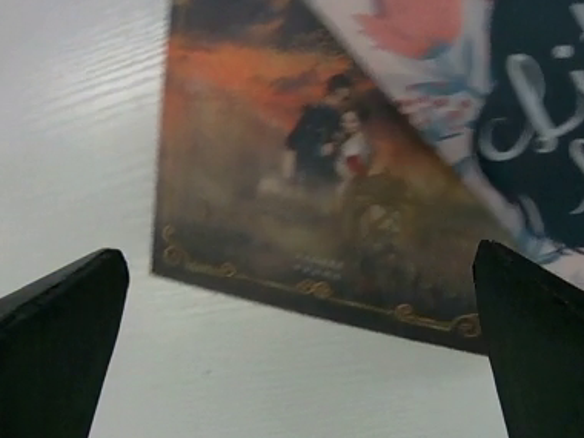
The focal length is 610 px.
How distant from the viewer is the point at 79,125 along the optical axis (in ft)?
0.872

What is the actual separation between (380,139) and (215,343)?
0.128 m

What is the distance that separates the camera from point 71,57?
25.7cm

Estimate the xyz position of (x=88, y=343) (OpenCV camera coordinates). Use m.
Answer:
(-0.042, 0.025, 0.128)

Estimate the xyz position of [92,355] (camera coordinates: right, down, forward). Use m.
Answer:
(-0.042, 0.029, 0.131)

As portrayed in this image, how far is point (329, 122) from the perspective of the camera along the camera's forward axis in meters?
0.219

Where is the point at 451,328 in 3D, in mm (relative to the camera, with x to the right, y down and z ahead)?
(61, 42, 232)

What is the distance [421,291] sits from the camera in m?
0.230

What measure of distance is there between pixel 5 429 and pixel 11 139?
0.208 meters

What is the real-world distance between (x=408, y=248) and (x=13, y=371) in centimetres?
15.5

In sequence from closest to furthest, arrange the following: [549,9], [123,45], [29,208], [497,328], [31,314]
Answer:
1. [31,314]
2. [497,328]
3. [549,9]
4. [123,45]
5. [29,208]

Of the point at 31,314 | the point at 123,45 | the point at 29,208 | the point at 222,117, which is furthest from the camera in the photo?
the point at 29,208

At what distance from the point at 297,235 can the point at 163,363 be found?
106mm

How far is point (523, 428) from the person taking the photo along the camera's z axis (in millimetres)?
116

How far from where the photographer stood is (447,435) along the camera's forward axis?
27.0 centimetres

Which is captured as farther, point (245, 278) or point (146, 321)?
point (146, 321)

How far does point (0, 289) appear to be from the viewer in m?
0.303

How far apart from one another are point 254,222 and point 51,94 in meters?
0.108

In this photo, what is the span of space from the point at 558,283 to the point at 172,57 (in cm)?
16.7

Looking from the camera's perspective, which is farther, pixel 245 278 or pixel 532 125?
pixel 245 278

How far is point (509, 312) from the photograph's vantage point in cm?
12.3

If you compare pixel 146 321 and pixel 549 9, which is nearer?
pixel 549 9

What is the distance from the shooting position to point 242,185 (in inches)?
9.28
